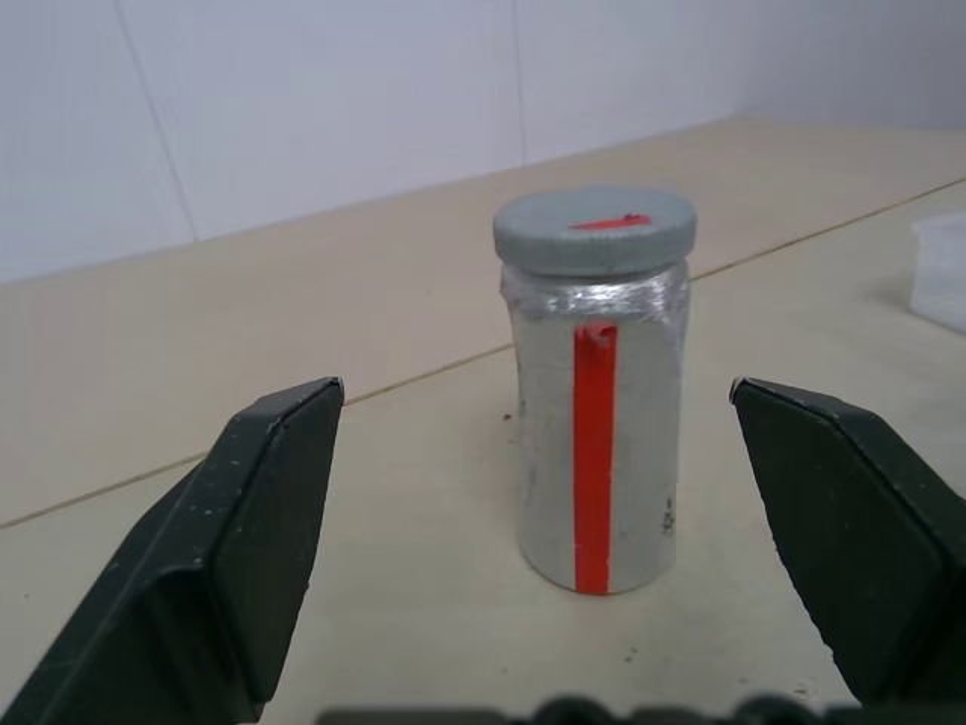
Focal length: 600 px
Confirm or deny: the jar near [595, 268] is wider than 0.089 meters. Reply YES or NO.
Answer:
NO
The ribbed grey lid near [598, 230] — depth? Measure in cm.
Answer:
13.7 centimeters
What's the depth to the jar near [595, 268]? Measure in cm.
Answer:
13.7 centimeters
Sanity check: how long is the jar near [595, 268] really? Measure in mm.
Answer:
116 millimeters
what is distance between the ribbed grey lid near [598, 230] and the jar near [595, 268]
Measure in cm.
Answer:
0.9 centimeters
